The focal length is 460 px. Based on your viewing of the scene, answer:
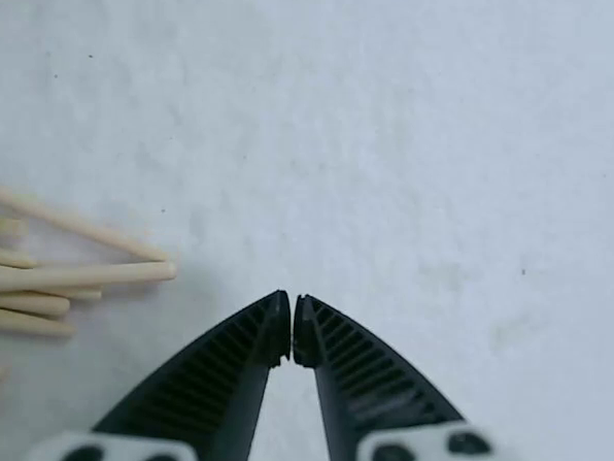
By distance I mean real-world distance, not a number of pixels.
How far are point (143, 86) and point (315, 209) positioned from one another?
76mm

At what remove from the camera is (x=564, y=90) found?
0.25 metres

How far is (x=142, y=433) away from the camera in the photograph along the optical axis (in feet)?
0.27

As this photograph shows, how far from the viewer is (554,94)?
0.25 metres

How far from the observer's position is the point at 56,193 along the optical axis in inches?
5.78

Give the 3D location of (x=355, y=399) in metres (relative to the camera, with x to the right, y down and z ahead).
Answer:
(0.010, 0.034, 0.092)

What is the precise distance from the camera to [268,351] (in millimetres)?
119

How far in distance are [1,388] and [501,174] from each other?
216mm

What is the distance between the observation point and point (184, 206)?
160mm

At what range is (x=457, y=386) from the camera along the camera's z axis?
0.653ft

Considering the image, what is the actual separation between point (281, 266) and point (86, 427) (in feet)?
0.26

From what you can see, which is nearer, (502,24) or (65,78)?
(65,78)

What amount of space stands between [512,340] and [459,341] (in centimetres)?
3.0

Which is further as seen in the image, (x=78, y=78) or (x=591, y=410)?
(x=591, y=410)

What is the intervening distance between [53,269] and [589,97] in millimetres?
273

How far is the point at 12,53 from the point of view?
152 mm

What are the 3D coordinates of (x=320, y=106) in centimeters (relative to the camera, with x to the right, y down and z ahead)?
(0.6, -5.1, 19.4)

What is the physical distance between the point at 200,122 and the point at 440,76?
120 mm

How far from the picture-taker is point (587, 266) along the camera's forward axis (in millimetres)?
237

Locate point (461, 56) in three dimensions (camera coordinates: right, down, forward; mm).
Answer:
(76, -86, 228)

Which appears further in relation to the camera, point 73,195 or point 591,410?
point 591,410
